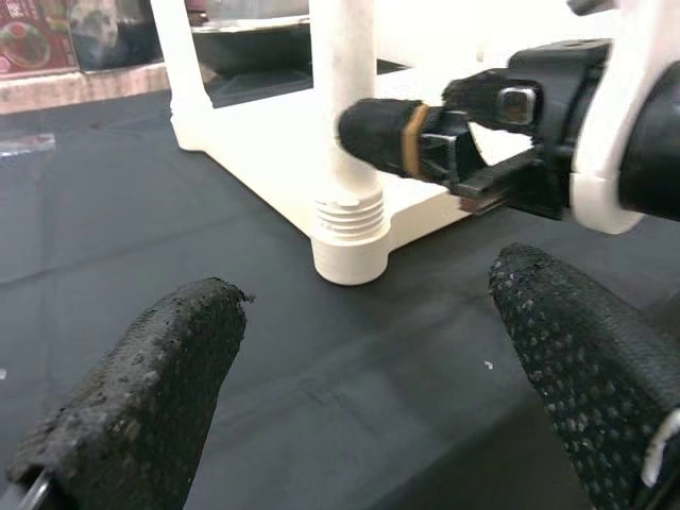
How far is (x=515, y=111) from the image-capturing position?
16.0cm

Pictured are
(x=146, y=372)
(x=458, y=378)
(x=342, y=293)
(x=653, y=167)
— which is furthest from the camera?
(x=342, y=293)

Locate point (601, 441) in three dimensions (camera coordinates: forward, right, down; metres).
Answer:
(0.066, 0.040, 0.029)

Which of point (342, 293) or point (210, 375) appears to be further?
point (342, 293)

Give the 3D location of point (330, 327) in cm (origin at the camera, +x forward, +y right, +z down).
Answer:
(26.0, -0.5, 4.5)

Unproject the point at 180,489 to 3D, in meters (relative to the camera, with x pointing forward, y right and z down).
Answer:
(0.070, -0.026, 0.038)

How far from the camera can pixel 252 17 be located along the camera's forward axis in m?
0.800

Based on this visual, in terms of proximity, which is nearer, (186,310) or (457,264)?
(186,310)

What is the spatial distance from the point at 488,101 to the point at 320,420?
0.521ft

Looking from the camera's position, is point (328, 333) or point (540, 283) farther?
point (328, 333)

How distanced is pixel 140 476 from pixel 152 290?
0.257 m

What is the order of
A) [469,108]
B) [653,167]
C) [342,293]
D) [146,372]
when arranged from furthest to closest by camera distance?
[342,293] > [469,108] > [653,167] > [146,372]

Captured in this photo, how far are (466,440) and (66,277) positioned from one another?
28.7 centimetres

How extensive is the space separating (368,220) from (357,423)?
0.383 ft

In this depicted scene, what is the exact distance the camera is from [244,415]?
213 mm

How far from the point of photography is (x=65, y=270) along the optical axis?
320 millimetres

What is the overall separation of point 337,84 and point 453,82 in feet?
0.186

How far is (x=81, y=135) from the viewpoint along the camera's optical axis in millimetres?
575

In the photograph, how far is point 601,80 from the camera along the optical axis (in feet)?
0.445

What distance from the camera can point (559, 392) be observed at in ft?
0.248

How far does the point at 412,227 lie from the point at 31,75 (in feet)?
3.265

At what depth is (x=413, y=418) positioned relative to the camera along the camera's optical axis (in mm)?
208

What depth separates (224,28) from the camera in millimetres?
799
